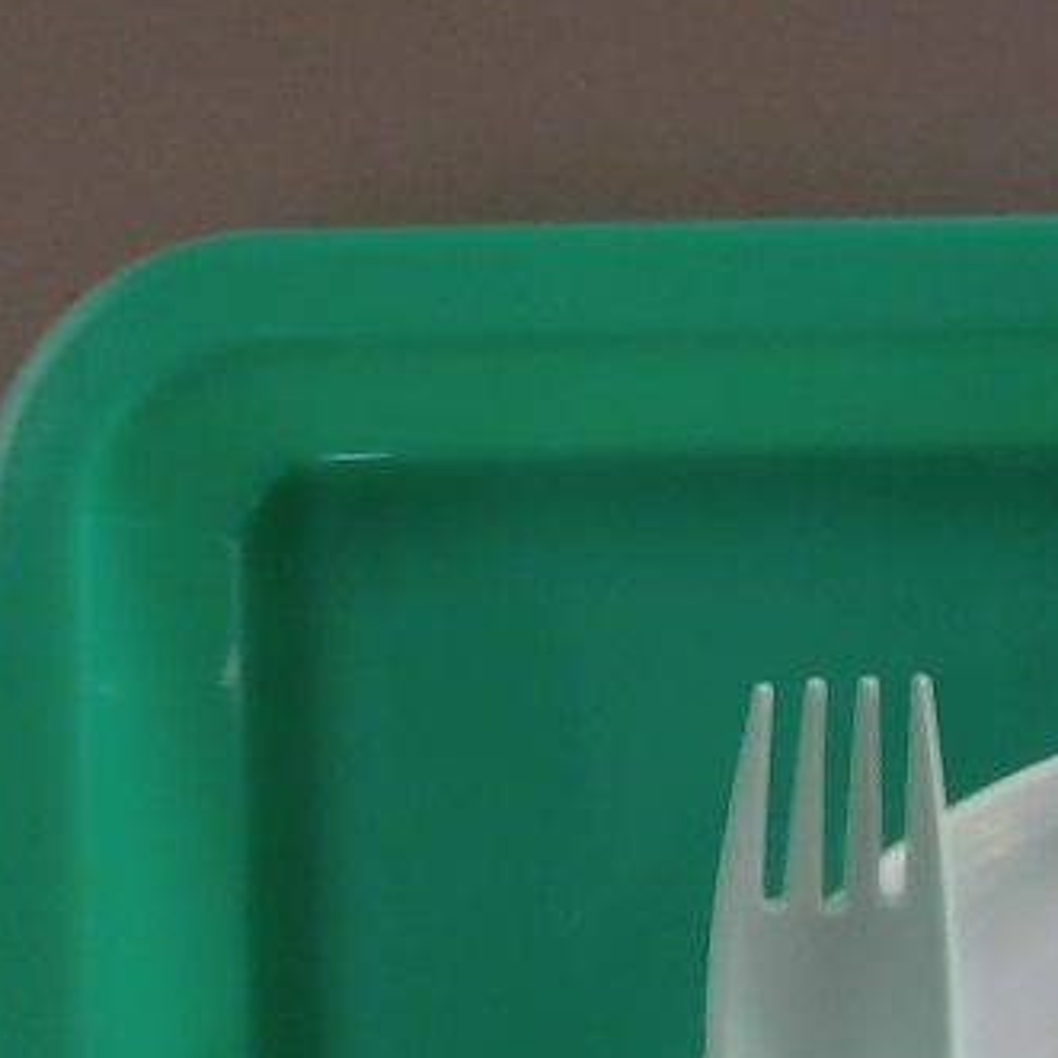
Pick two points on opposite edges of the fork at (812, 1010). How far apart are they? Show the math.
Physical span ≈ 2.4 cm
Opposite edges: (707, 1010), (950, 1010)
Span in the image = 950 - 707 = 243 px
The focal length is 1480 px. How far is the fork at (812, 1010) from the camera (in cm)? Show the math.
Depth = focal length · physical span / span in the image = 1480 · 2.4 / 243 = 14.6 cm
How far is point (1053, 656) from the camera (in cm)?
21.5
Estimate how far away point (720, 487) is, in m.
0.216
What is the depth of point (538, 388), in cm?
20.0
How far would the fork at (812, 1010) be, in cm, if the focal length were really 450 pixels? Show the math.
Depth = focal length · physical span / span in the image = 450 · 2.4 / 243 = 4.4 cm
